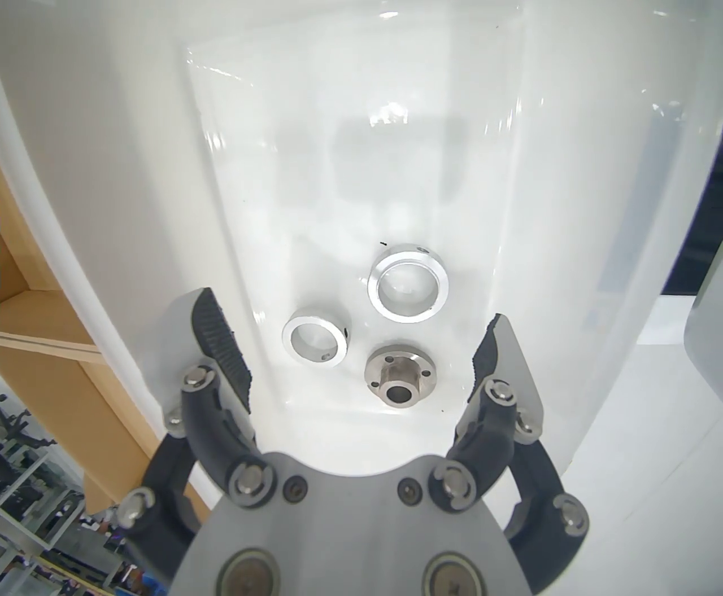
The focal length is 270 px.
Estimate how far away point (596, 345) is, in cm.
18.1
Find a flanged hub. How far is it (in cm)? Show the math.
Pixel: (396, 373)
Edge pixels: (383, 347), (417, 402)
Size in the image = √((417 − 383)² + (402 − 347)²) = 65 px
Actual size ≈ 4.7 cm
Depth = focal length × actual size ÷ size in the image = 270 × 4.7 ÷ 65 = 19.5 cm
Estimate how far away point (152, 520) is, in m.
0.058
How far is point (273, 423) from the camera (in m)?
0.281
